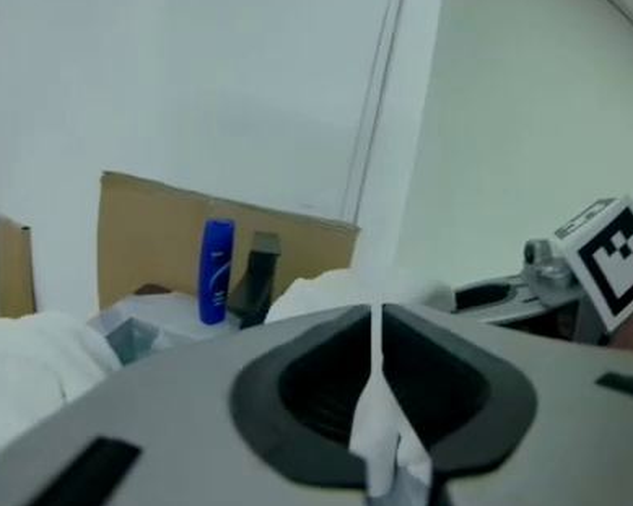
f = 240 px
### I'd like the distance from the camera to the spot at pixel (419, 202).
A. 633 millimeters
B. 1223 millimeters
A

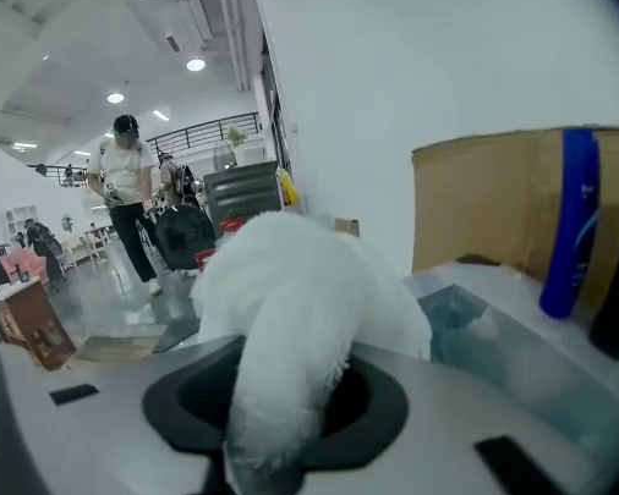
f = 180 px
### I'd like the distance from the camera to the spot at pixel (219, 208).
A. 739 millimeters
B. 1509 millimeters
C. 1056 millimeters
C

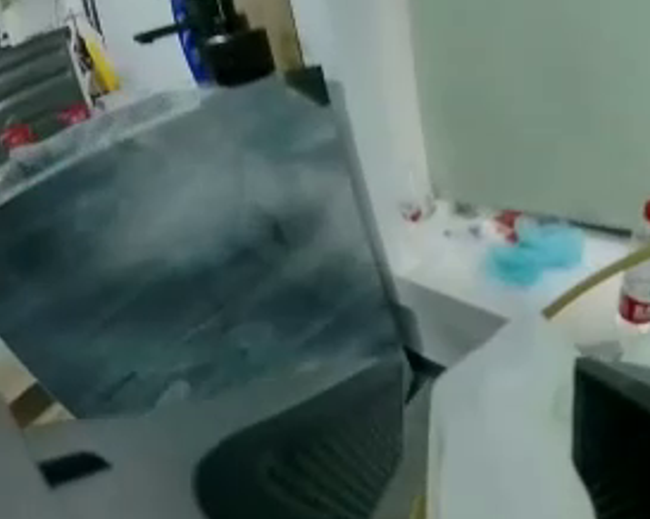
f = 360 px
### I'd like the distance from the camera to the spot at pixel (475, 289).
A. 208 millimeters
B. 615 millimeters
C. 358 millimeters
B

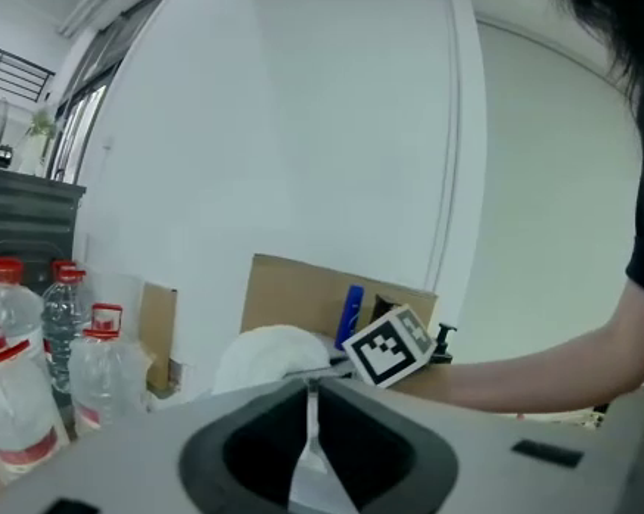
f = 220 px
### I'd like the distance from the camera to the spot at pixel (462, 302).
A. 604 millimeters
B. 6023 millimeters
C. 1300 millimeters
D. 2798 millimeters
A

